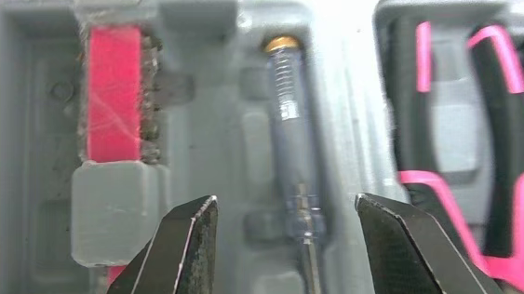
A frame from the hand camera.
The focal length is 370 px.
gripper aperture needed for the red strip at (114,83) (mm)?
About 17 mm across.
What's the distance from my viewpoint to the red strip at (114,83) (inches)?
Close to 4.9 in.
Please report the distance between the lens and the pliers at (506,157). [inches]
Close to 4.9 in.
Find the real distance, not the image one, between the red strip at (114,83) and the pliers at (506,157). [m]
Roughly 0.137 m in a straight line.
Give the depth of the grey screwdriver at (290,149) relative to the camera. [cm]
Depth: 12.6 cm.
